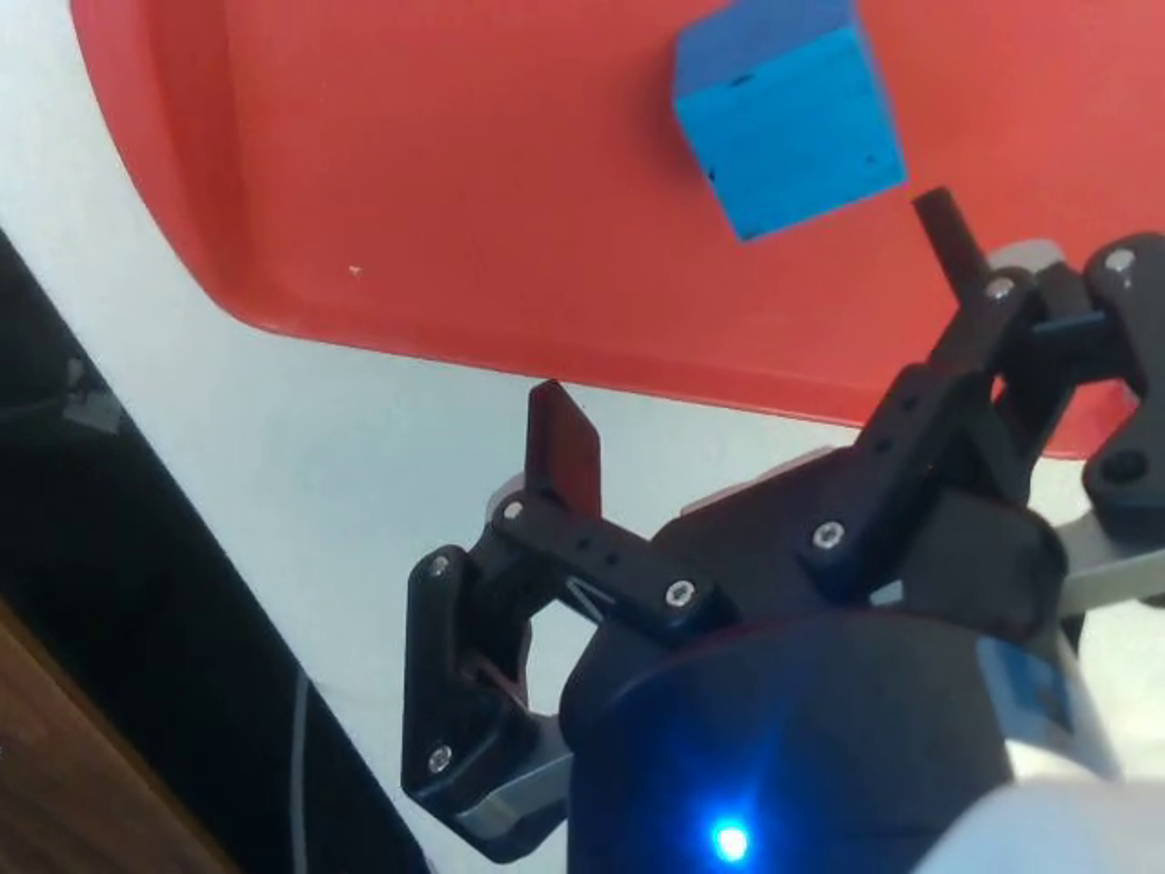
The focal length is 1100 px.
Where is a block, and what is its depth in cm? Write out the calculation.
Position in the image: (778, 95)
Opposite edges: (689, 141), (876, 71)
Size in the image = √((876 - 689)² + (141 - 71)²) = 200 px
Real size ≈ 5.2 cm
Distance = focal length · real size / size in the image = 1100 · 5.2 / 200 = 28.6 cm
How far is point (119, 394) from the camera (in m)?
0.471
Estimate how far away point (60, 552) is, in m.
0.807
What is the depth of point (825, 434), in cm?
44.7
